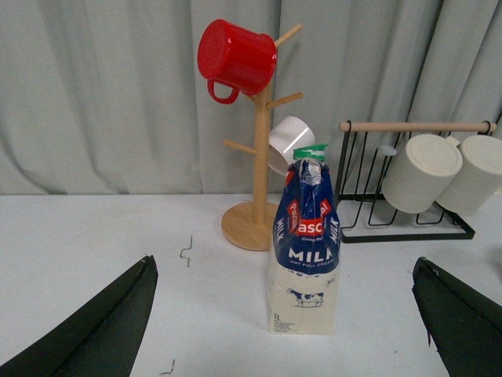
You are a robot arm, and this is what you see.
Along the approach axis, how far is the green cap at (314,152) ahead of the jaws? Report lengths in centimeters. 19.1 centimeters
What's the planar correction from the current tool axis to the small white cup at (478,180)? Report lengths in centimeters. right: 30.1 centimeters / down: 12.6 centimeters
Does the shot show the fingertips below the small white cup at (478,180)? yes
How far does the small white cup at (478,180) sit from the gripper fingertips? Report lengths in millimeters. 440 millimeters
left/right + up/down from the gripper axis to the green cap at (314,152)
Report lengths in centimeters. right: 5.0 centimeters / down: 4.3 centimeters
